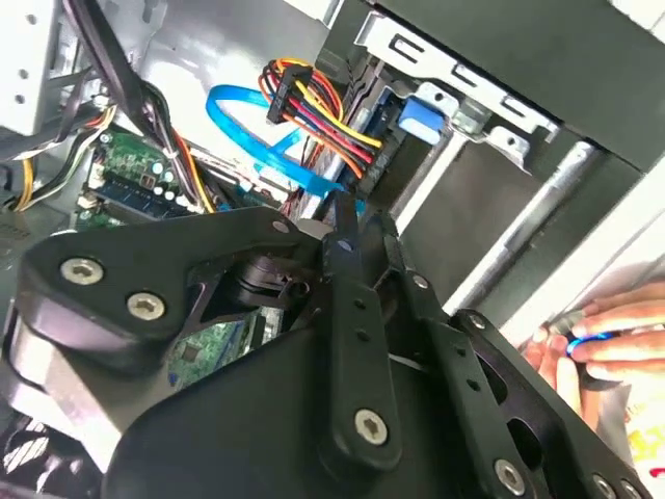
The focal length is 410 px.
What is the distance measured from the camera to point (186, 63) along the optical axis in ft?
0.977

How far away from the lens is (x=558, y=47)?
0.136 meters

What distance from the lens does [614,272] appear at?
38.5cm

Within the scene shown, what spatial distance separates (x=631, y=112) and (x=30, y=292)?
0.183 m

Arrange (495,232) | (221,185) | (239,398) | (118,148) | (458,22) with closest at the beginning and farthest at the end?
(239,398)
(458,22)
(495,232)
(221,185)
(118,148)

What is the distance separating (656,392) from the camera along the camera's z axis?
1.828 ft

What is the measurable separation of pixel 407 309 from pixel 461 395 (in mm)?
36

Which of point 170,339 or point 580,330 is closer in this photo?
point 170,339

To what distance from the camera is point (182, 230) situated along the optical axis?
0.296ft

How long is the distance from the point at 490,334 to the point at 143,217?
0.288 m

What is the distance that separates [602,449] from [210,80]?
31.0cm

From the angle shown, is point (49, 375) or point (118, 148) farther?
point (118, 148)

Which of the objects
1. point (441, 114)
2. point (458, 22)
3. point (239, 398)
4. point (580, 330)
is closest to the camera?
point (239, 398)

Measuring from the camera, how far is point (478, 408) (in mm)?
76

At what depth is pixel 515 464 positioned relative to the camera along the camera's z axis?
6.8 cm

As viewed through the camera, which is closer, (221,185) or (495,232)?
(495,232)

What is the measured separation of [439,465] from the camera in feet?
0.228

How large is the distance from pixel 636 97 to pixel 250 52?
239 millimetres

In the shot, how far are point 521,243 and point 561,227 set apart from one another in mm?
17

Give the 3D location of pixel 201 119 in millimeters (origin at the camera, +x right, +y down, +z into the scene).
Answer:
(-100, -99, 317)

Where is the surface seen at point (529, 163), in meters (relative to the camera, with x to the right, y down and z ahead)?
(0.081, -0.034, 0.166)

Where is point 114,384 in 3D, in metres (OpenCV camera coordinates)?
(-0.034, 0.022, 0.065)

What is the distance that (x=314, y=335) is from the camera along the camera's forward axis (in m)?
0.086
